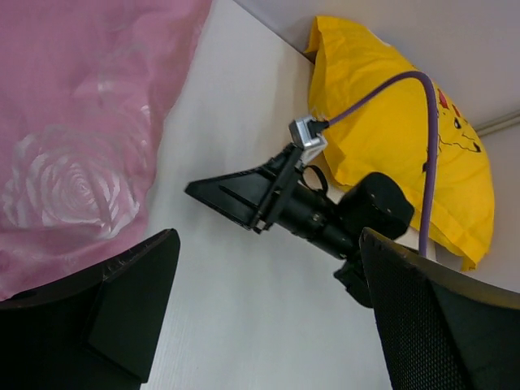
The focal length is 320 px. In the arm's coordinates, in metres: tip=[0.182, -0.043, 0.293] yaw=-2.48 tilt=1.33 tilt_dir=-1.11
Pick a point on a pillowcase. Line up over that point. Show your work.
Pillowcase: at (73, 122)
Going straight down, the gripper lands at: (110, 286)
Gap right in the picture ≈ -0.080 m
Gap up in the picture ≈ 0.133 m
Picture right, in the arm's axes = (cos(yaw), sin(yaw)) = (cos(-2.48), sin(-2.48)) = (-0.789, -0.614)
Picture up, in the arm's axes = (-sin(yaw), cos(yaw)) = (0.614, -0.789)
Move = gap right × picture right + gap up × picture up = -0.080 × (-0.789, -0.614) + 0.133 × (0.614, -0.789) = (0.145, -0.056) m
New position = tip + move = (0.182, -0.043) + (0.145, -0.056) = (0.327, -0.099) m
Length of the move = √(0.145² + (-0.056)²) = 0.155 m
Lined up already (within 0.02 m)? 0.155 ≥ 0.02, so no
